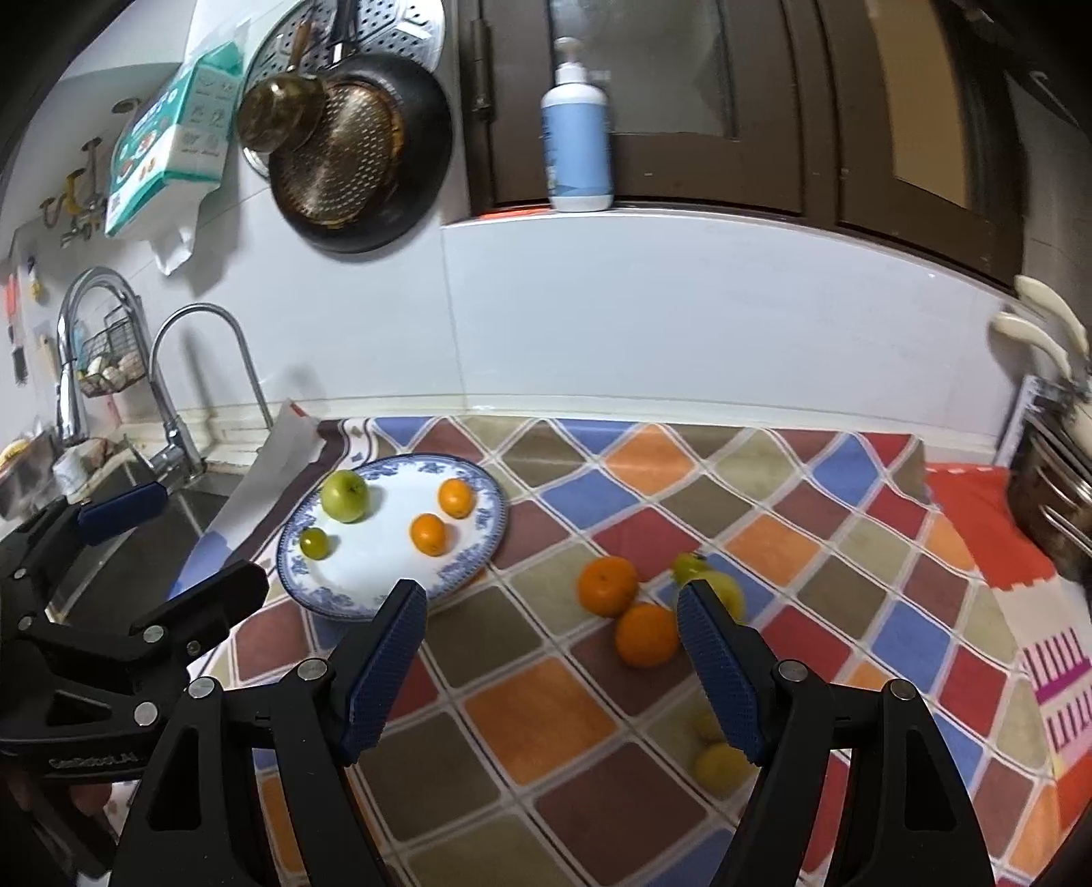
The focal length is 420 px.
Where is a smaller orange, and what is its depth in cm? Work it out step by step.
Pixel: (426, 531)
Edges: (428, 513), (428, 555)
Span in pixels = 555 - 513 = 42 px
Real span: about 3.3 cm
Depth = focal length * real span / span in pixels = 420 * 3.3 / 42 = 33.0 cm
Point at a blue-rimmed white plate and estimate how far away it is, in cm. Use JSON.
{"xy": [373, 553], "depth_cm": 33.4}
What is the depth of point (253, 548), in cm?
34.3
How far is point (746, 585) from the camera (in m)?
0.28
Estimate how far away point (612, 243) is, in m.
0.34
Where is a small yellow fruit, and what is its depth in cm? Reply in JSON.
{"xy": [722, 768], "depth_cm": 16.0}
